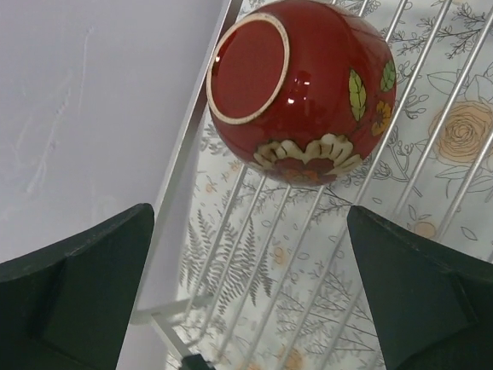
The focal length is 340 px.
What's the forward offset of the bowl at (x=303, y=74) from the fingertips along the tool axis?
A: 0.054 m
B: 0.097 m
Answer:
A
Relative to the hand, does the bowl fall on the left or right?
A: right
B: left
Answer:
A
